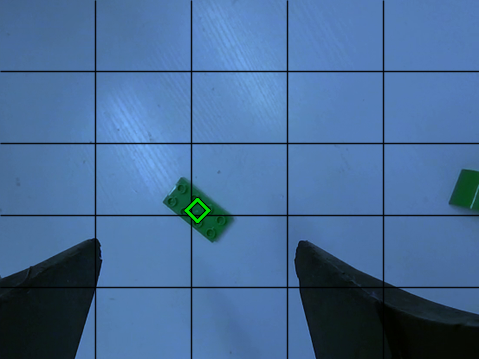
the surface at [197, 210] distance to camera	33cm.
